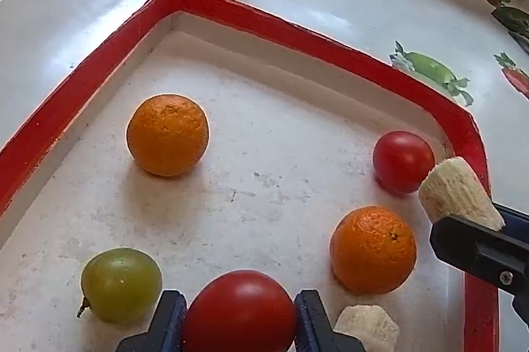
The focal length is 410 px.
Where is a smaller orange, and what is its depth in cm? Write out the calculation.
Pixel: (168, 133)
Edges: (149, 172), (186, 97)
Size in the image = √((186 - 149)² + (172 - 97)²) = 84 px
Real size ≈ 3.5 cm
Distance from the camera = focal length · real size / size in the image = 410 · 3.5 / 84 = 17.1 cm
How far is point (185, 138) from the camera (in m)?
0.16
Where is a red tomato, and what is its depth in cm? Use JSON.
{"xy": [238, 329], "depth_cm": 10.4}
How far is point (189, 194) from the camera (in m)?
0.18
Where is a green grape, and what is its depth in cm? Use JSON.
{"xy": [120, 281], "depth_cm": 12.6}
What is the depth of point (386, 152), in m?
0.19
